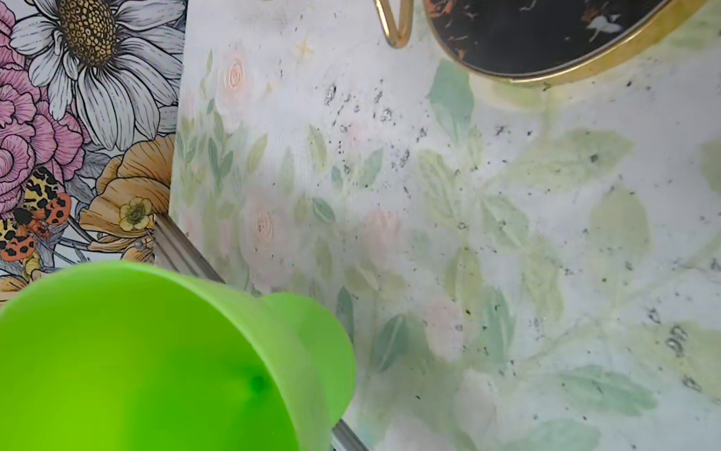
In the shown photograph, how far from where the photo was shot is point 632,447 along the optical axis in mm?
248

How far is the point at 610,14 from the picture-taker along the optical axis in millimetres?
230

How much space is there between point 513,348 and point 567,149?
107 mm

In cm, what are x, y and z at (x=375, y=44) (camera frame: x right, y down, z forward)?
(0.7, -12.9, 36.0)

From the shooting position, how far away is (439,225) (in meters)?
0.321

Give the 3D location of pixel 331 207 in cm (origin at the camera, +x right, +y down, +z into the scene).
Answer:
(-3.0, -1.4, 40.3)

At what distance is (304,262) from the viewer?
434 millimetres

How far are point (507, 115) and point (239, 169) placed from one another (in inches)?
12.85

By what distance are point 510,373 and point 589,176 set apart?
0.112 metres

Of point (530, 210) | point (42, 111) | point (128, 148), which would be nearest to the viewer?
point (530, 210)

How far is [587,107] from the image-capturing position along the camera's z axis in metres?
0.258

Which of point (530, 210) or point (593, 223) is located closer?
point (593, 223)

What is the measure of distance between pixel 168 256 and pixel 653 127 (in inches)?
25.75

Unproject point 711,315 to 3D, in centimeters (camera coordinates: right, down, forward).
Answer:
(14.1, 3.5, 22.7)

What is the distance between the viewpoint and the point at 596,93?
0.254 m

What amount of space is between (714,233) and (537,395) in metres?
0.112

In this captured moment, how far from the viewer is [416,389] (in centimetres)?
34.0

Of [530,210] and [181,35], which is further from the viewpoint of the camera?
[181,35]

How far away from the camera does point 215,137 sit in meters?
0.570

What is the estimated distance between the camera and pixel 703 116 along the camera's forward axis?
0.745 feet

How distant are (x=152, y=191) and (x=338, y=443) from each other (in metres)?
0.532

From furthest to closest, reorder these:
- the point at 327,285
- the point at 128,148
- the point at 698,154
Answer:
1. the point at 128,148
2. the point at 327,285
3. the point at 698,154
